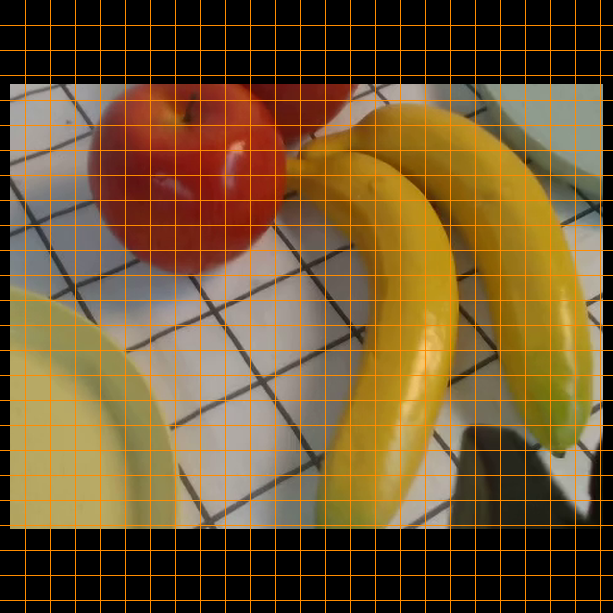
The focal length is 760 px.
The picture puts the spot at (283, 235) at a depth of 0.35 metres.
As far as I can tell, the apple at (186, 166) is 0.28 metres from the camera.
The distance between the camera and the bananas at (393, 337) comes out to 0.28 metres.
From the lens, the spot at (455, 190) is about 0.33 metres away.
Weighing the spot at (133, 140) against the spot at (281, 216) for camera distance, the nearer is the spot at (133, 140).
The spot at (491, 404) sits 0.31 metres from the camera.
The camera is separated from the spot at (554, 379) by 0.29 metres.
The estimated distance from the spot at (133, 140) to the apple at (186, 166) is 0.02 metres.
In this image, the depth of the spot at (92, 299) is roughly 0.32 metres.
